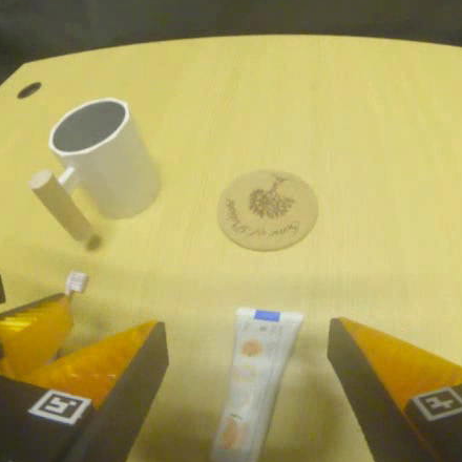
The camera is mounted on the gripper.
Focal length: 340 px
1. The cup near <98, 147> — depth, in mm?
223 mm
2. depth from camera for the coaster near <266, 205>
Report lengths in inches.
11.4 in
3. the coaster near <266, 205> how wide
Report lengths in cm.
8.6 cm
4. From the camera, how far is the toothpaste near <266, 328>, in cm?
20.7 cm
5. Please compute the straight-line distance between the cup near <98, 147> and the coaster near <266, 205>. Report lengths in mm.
149 mm
